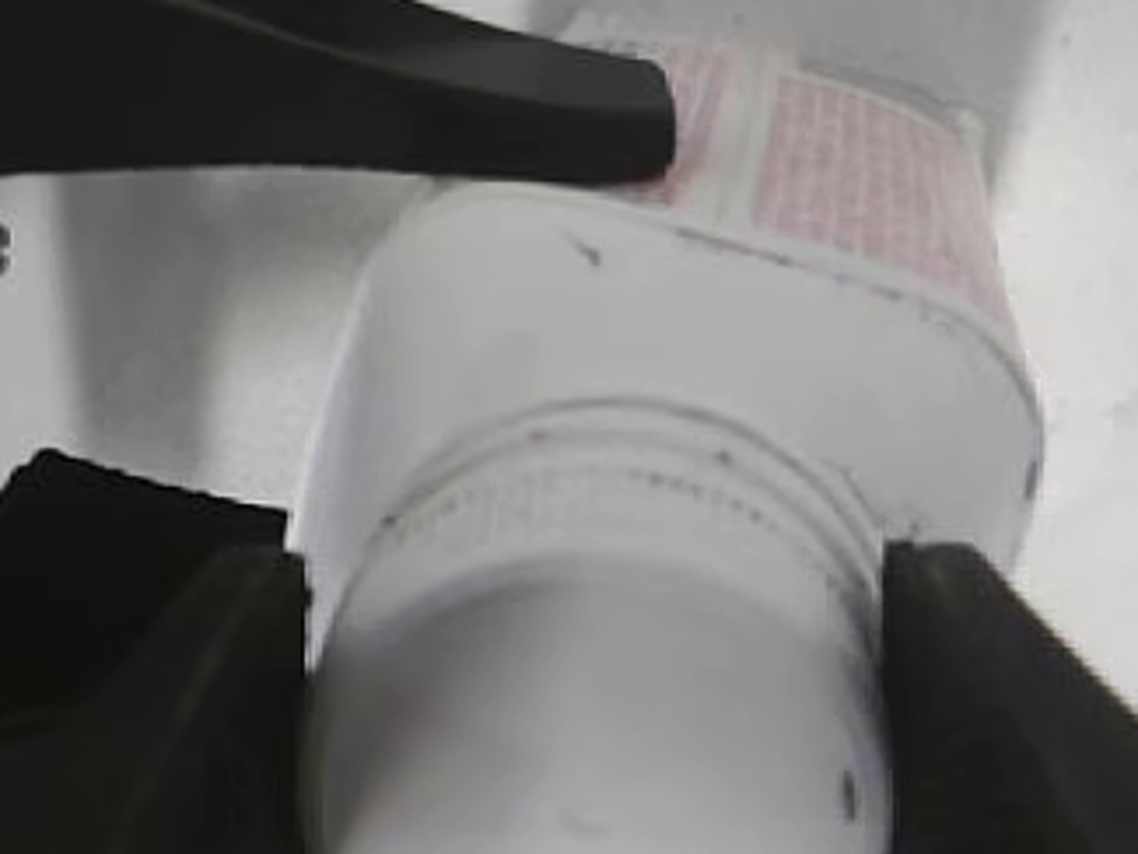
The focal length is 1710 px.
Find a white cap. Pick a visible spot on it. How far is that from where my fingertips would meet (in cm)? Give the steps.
Where the fingertips would meet: at (600, 674), depth ~ 12.1 cm
White cap: at (597, 771), depth ~ 11.0 cm
Ahead = object depth - fingertip depth = 11.0 - 12.1 = -1.1 cm
Right of the fingertips ~ 0.0 cm
Down from the fingertips ~ 0.4 cm
Distance = sqrt(ahead**2 + right**2 + down**2) = sqrt((-1.1)**2 + 0.0**2 + 0.4**2) = 1.2 cm
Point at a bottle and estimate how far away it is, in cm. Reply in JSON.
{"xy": [635, 428], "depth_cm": 11.9}
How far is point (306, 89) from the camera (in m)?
0.14
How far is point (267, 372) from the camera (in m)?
0.25
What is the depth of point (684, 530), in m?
0.11
